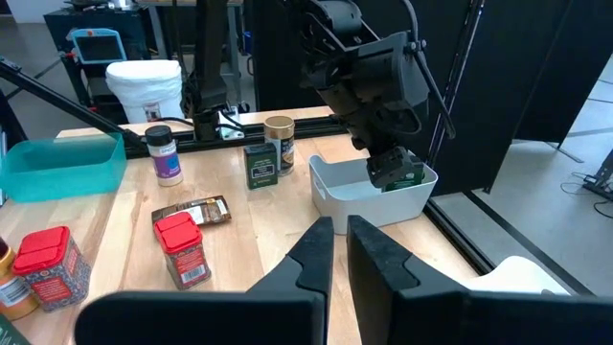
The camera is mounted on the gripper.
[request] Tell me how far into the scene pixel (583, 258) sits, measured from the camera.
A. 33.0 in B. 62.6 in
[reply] B.
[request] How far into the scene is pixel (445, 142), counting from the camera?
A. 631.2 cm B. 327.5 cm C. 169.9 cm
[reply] C.
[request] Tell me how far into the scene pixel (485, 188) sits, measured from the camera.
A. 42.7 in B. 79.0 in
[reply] B.
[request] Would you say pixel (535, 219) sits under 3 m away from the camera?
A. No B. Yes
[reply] B.
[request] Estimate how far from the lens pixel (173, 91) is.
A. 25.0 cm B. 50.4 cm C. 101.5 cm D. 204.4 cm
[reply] D.
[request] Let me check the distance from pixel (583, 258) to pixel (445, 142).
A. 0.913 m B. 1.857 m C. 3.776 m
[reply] A.
